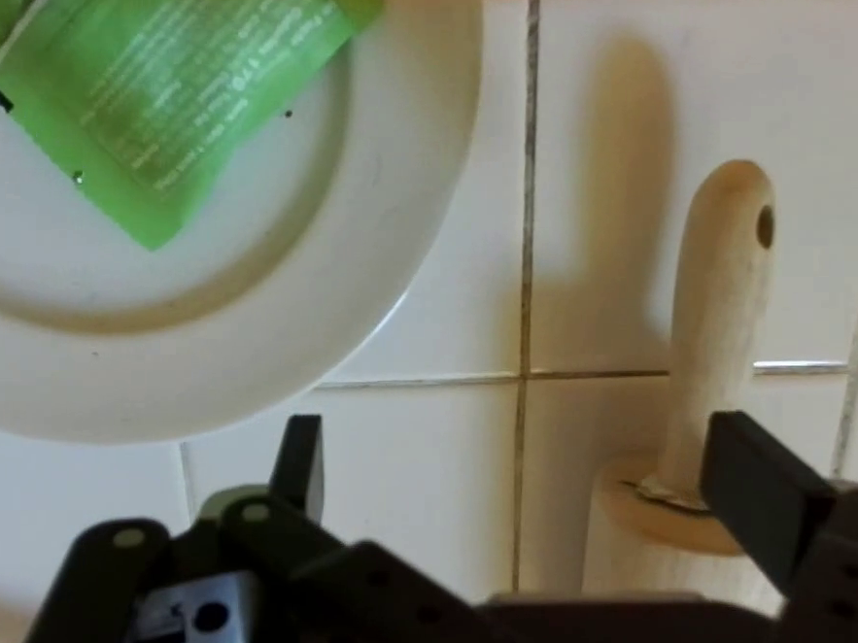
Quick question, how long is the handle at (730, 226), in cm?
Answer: The overall length of the handle at (730, 226) works out to 8.6 centimetres.
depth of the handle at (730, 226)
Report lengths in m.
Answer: The handle at (730, 226) is at a depth of 0.177 metres.
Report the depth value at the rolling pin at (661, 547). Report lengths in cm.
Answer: The rolling pin at (661, 547) lies at roughly 19.7 centimetres from the camera.
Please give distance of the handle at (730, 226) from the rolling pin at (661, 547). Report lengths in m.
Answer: In the real scene, the handle at (730, 226) and the rolling pin at (661, 547) are separated by 0.088 metres, point to point.
